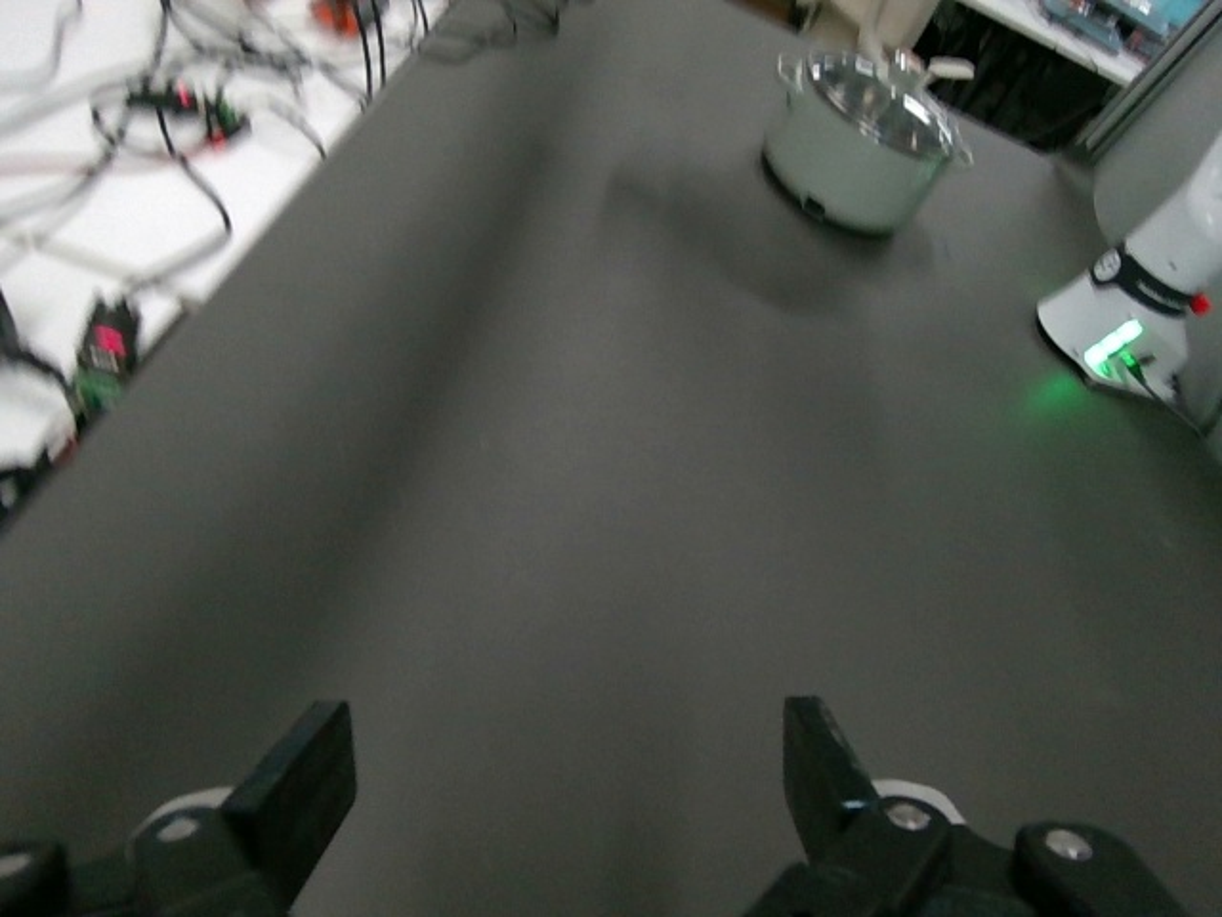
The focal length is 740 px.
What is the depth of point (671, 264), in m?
0.839
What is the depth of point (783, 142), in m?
0.998
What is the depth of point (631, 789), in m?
0.486
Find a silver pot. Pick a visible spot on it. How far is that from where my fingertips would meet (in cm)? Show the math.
Where the fingertips would meet: at (570, 746), depth ≈ 16.4 cm
Silver pot: at (863, 142), depth ≈ 91.7 cm
Ahead = object depth − fingertip depth = 91.7 − 16.4 = 75.3 cm
Right of the fingertips ≈ 31.8 cm
Down from the fingertips ≈ -46.6 cm
Distance = √(ahead² + right² + down²) = √(75.3² + 31.8² + (-46.6)²) = 94.1 cm
